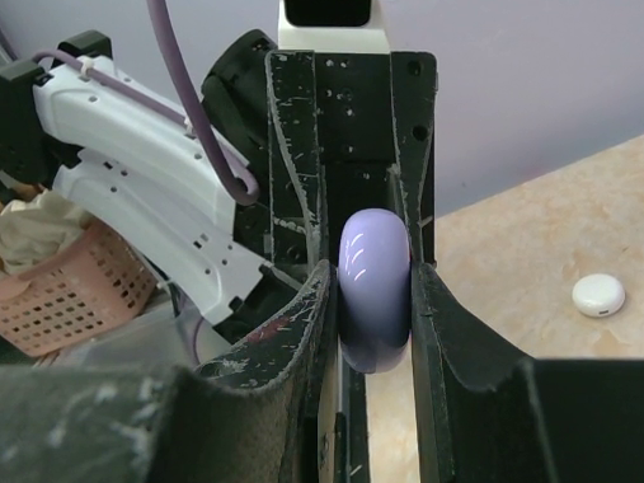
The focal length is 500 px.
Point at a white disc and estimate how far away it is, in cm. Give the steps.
Location: (597, 294)
Edges: (574, 303), (623, 287)
Apparent size = sqrt((623 - 574)**2 + (303 - 287)**2) = 52 px
Real size ~ 4.9 cm
Distance from the camera = focal length * real size / apparent size = 500 * 4.9 / 52 = 47.1 cm
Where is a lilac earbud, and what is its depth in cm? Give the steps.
Location: (375, 247)
Edges: (374, 209), (374, 371)
Apparent size = 371 - 209 = 162 px
Real size ~ 4.5 cm
Distance from the camera = focal length * real size / apparent size = 500 * 4.5 / 162 = 13.9 cm
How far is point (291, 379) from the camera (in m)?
0.067
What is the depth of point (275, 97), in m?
0.211
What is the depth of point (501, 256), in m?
0.622
